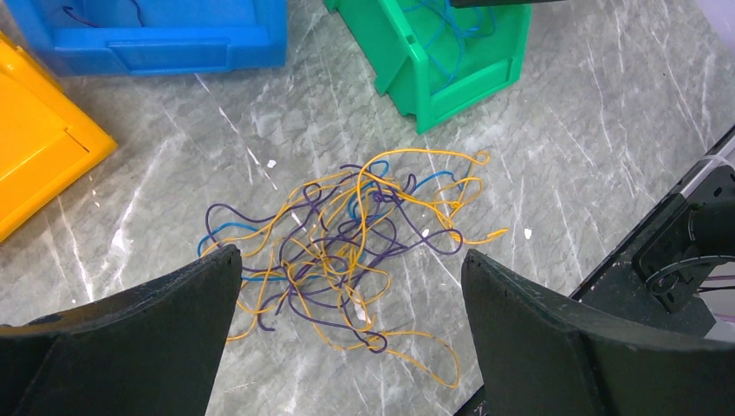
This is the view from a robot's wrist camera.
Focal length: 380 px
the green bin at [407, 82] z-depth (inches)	12
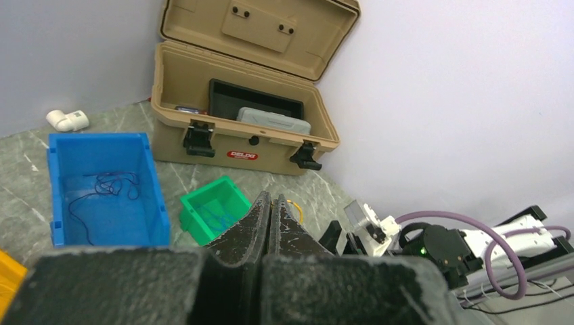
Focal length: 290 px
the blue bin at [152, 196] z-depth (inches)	20
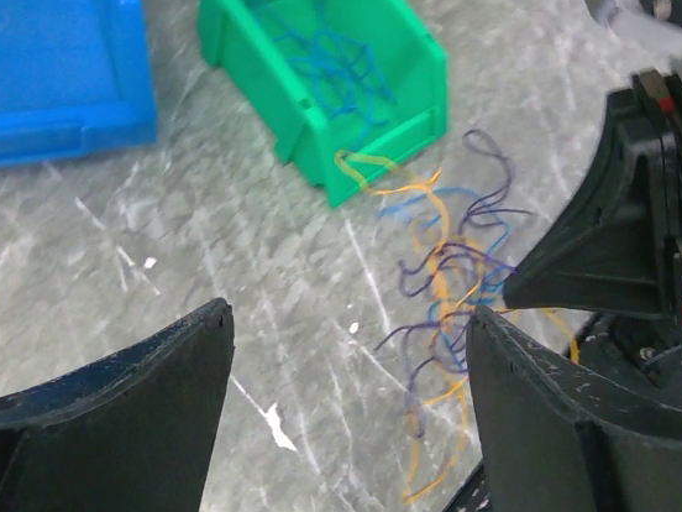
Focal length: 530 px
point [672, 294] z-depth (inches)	9
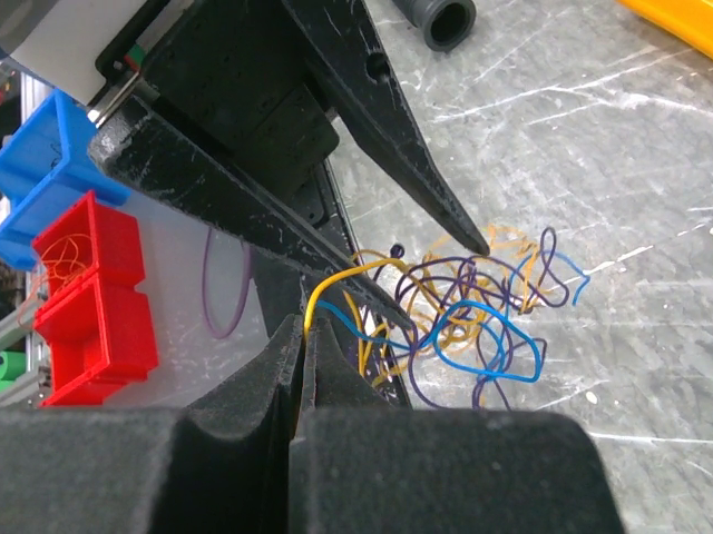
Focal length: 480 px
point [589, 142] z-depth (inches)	16
